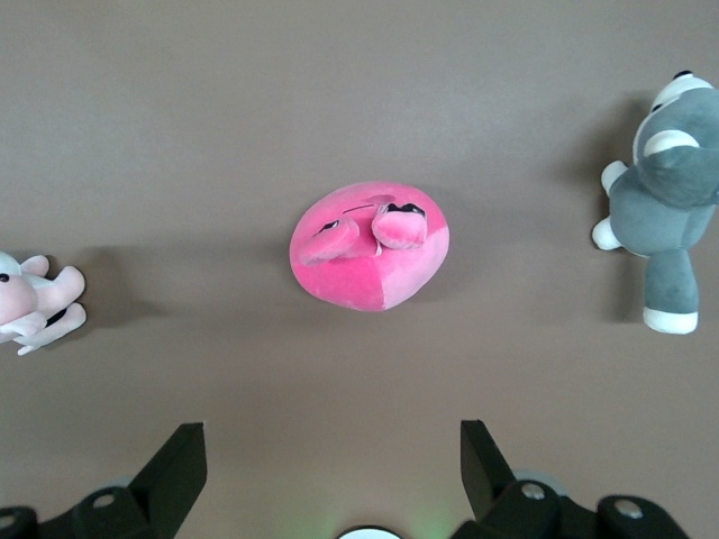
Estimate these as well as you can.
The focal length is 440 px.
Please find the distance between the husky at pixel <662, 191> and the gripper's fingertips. The distance separating the husky at pixel <662, 191> from the fingertips is 44.6 cm.
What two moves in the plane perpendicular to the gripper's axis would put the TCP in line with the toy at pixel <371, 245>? In the end effector's frame, pointing the fingers straight at the toy at pixel <371, 245> calls for a shift of 2.2 cm to the right and 5.4 cm up.
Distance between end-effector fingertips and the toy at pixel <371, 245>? From the fingertips, the distance to the toy at pixel <371, 245> comes to 27.9 cm.
